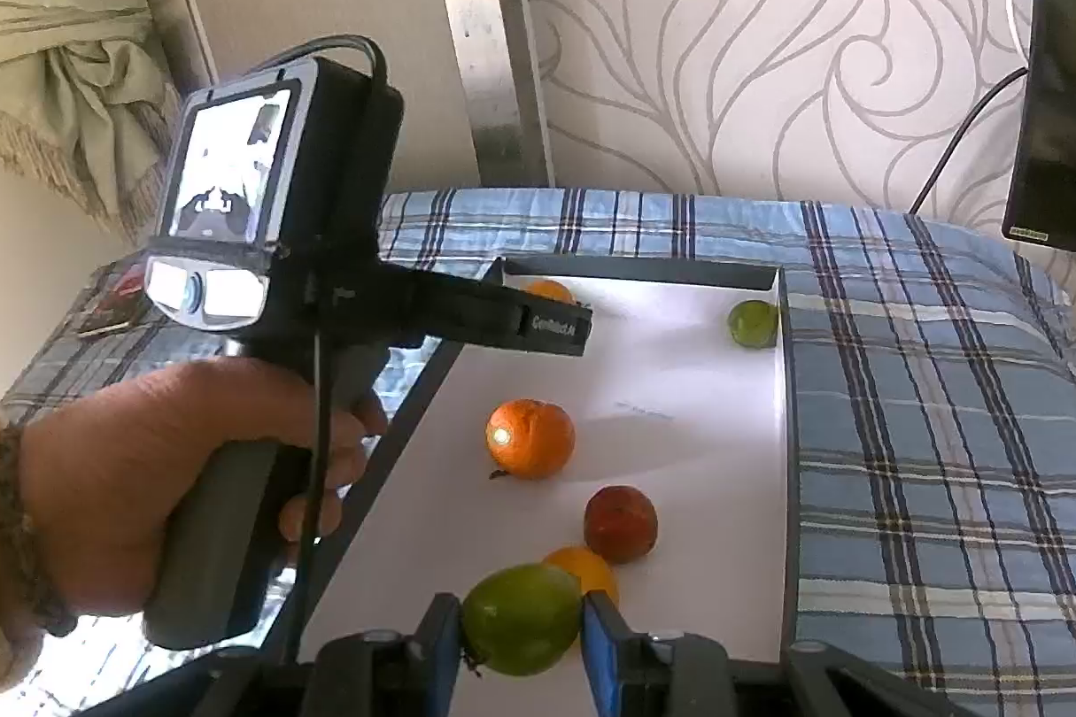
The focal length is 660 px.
Q: If the camera's near clipping plane were pushed steadily outward, which of the green fruit at (522, 612) or the red fruit at (621, 520) would get clipped first?
Options: the green fruit | the red fruit
A: the green fruit
Q: Would the red fruit at (621, 520) take up less of the picture if it were relocated to the green fruit at (522, 612)'s position?
Options: yes | no
A: no
